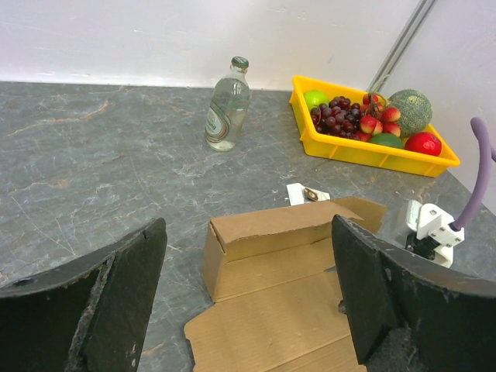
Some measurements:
[request] side-to-side offset of the cardboard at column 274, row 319 from fingertips
Report lengths in millimetres.
[reply] 30 right
